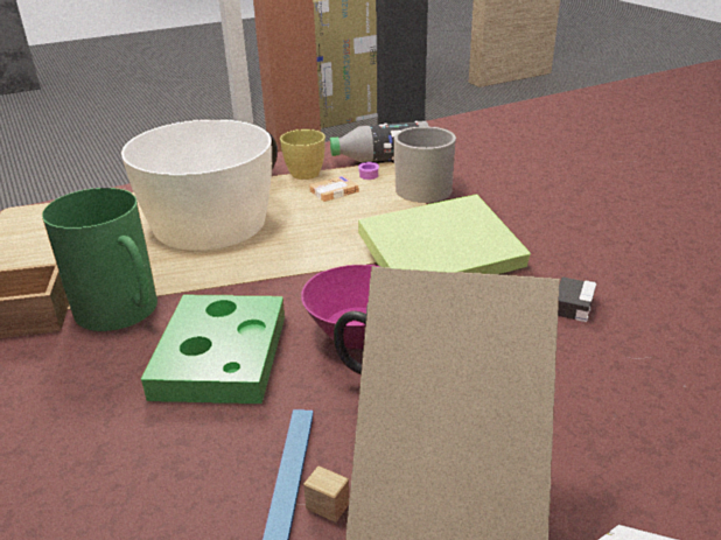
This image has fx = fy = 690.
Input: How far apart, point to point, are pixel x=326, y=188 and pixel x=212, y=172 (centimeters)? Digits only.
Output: 23.7
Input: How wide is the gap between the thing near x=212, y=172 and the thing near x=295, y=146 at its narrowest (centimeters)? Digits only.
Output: 8.0
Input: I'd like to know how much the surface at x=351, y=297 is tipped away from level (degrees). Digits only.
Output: 59
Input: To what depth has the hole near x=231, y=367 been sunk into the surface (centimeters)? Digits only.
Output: 1.0
